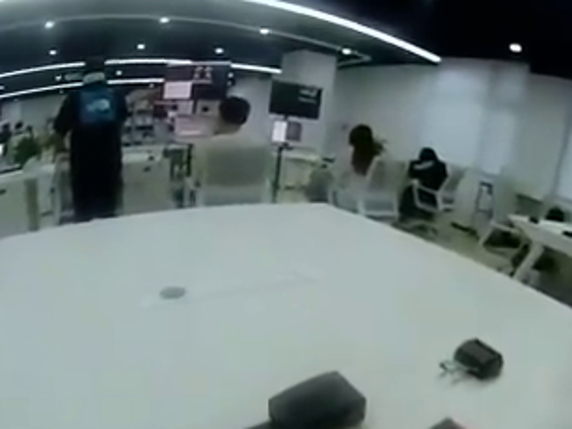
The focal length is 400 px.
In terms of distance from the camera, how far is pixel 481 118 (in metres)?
5.127

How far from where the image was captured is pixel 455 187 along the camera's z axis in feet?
16.504

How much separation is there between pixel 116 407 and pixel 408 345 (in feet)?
1.103

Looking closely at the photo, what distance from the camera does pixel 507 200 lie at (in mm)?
2877

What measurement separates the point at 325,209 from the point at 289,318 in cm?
74.5

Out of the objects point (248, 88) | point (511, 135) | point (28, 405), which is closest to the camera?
point (28, 405)

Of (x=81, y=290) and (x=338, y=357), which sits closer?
(x=338, y=357)

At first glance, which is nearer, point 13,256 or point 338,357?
point 338,357

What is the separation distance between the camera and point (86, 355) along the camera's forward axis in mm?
368

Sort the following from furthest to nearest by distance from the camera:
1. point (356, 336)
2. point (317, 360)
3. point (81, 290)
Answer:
point (81, 290) → point (356, 336) → point (317, 360)

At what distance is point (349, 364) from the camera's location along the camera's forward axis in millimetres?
390

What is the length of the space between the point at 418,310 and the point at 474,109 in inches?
220.07

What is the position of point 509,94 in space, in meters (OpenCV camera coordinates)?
(2.970, -1.929, 4.810)

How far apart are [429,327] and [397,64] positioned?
674.1 cm

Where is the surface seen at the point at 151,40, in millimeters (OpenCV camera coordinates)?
(-2052, -2778, 5400)

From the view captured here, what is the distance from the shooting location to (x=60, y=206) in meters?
2.281

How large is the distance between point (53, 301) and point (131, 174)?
2.140 m

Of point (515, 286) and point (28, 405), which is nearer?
point (28, 405)

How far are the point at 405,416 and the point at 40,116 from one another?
648.2 cm

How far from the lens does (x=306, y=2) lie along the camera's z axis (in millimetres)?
4700

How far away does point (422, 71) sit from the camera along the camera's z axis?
5991mm

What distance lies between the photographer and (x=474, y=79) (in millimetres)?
5254

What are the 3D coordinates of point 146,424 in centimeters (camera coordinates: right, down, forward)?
(-12.1, 16.0, 27.5)
